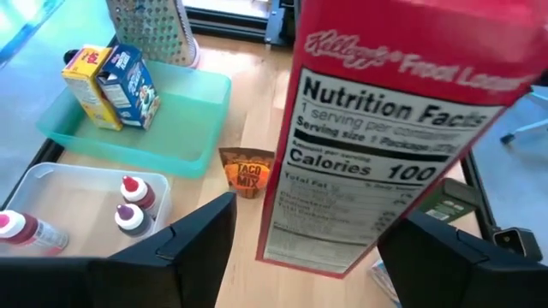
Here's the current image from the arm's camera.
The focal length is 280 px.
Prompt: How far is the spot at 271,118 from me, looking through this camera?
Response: 0.539 meters

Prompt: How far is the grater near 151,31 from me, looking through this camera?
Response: 0.503 meters

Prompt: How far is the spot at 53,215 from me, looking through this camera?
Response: 0.402 meters

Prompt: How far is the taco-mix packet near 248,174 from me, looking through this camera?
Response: 0.395 meters

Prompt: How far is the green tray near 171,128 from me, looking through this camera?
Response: 0.501 meters

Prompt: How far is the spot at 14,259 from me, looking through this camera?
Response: 0.036 meters

